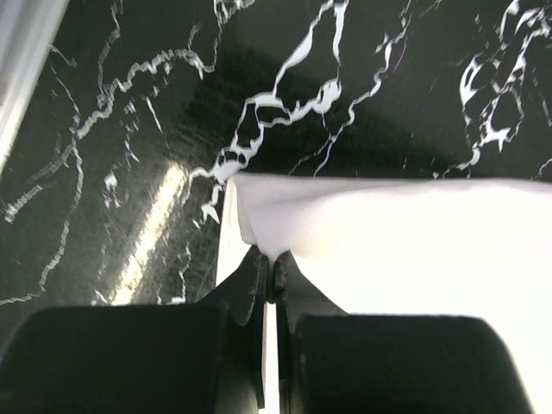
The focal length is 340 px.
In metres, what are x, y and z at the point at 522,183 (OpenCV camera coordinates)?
(0.157, -0.017, 0.213)

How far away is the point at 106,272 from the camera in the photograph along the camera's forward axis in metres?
0.196

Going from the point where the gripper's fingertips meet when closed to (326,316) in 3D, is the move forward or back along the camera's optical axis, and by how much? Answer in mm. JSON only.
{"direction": "back", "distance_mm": 115}

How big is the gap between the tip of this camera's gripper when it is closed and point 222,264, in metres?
0.064

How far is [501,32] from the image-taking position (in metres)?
0.198

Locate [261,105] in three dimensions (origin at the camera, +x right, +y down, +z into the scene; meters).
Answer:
(-0.009, -0.059, 0.189)

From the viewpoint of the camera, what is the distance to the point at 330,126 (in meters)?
0.196

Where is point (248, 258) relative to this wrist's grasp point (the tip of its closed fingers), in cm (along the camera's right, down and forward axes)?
(-0.9, -0.2, -2.5)

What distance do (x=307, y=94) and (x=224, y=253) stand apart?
0.105 m

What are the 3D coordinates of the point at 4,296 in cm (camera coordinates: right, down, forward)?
(-15.7, 4.9, 19.1)

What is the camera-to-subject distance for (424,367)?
0.101 feet

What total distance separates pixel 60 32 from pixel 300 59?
0.411 feet

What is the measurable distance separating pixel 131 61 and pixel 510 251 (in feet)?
0.758

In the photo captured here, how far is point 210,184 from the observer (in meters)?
0.194

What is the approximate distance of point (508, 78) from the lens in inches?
8.03

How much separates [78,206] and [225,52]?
11.9cm

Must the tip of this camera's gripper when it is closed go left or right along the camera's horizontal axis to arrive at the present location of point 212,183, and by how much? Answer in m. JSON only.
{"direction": "left", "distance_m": 0.035}

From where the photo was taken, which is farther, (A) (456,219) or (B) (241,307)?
(A) (456,219)

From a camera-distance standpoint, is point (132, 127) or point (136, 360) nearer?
point (136, 360)

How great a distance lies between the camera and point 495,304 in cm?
19.0

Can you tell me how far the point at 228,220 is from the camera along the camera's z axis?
19.9cm

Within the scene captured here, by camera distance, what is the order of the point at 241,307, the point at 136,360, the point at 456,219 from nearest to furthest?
1. the point at 136,360
2. the point at 241,307
3. the point at 456,219

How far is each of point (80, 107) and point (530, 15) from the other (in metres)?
0.263

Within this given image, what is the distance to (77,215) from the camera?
7.40 inches

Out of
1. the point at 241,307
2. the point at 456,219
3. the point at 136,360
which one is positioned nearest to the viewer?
the point at 136,360

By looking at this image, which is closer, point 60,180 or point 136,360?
point 136,360

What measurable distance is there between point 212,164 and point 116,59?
0.241 ft
